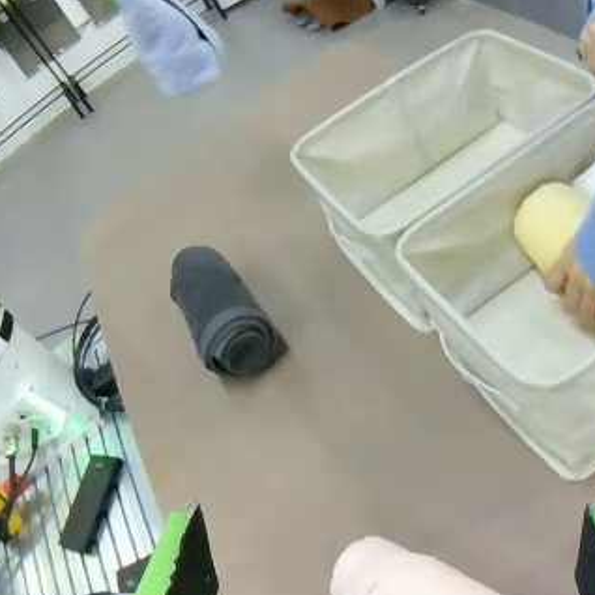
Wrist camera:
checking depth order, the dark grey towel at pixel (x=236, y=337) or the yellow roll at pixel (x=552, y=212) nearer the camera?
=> the yellow roll
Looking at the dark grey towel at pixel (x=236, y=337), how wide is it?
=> 3.0in
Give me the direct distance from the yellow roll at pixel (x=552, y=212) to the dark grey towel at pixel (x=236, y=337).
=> 13.3in
